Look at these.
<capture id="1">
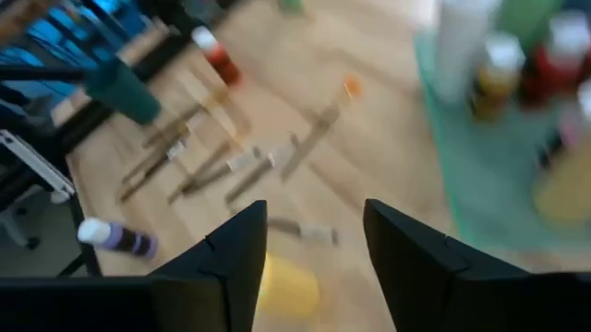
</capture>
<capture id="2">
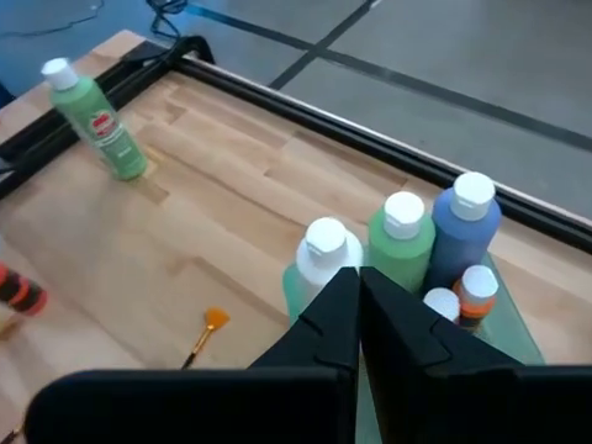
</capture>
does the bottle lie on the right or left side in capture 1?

right

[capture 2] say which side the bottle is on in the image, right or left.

left

